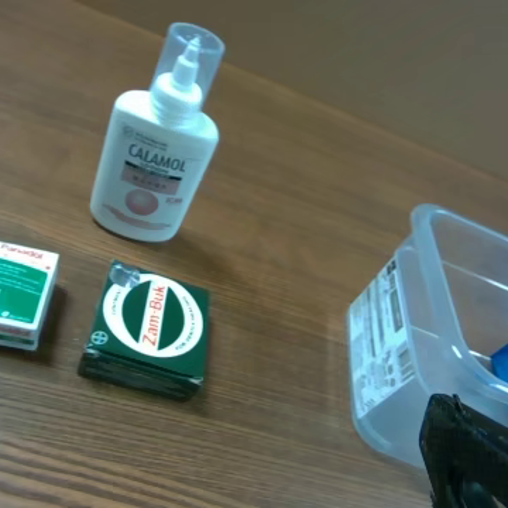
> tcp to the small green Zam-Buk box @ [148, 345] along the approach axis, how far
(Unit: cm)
11.8 cm.
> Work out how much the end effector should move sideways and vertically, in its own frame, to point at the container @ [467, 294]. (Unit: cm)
The alignment correction needed for the container @ [467, 294] in the tool frame is 18.8 cm to the right and 9.6 cm down.
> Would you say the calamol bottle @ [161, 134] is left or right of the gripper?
The calamol bottle @ [161, 134]? left.
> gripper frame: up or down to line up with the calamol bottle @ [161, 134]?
To aim directly at the calamol bottle @ [161, 134], the end effector must shift, in its own frame, up.
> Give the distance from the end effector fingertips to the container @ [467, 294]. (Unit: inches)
The fingertips are 11.7 in from the container @ [467, 294].
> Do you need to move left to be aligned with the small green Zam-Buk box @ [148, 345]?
Yes
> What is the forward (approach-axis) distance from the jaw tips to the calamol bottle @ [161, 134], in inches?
That'd be 7.3 in.
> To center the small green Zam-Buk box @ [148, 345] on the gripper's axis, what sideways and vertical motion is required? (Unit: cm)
The sideways and vertical offset from the gripper's axis to the small green Zam-Buk box @ [148, 345] is 2.7 cm to the left and 7.1 cm down.
